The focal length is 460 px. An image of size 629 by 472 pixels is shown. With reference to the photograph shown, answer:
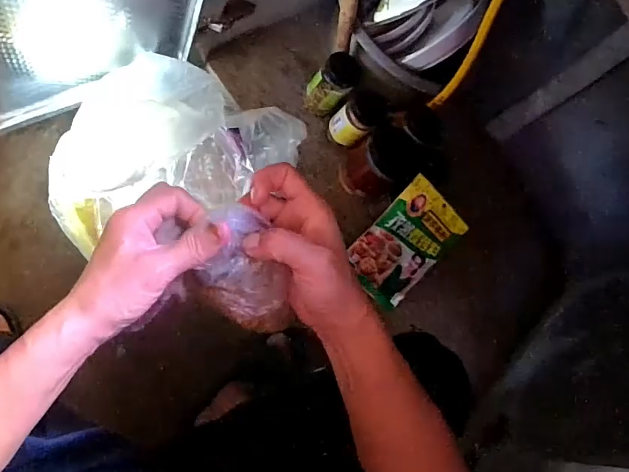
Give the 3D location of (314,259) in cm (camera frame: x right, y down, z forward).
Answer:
(0.0, 1.6, 31.5)

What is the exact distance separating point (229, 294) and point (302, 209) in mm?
82

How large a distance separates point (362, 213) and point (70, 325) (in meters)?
0.594

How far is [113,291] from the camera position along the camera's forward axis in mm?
272

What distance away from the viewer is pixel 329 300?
1.070 ft

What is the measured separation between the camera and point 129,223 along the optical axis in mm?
290

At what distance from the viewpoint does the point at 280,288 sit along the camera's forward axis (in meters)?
0.349

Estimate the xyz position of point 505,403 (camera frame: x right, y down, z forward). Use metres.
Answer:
(0.379, 0.312, 0.778)

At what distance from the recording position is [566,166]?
2.742 ft

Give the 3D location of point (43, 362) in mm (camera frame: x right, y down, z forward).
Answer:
(-170, 89, 255)

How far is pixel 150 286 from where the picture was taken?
0.922 feet

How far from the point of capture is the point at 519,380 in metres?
0.788

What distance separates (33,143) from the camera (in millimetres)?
693

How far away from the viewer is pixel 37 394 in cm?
25.8
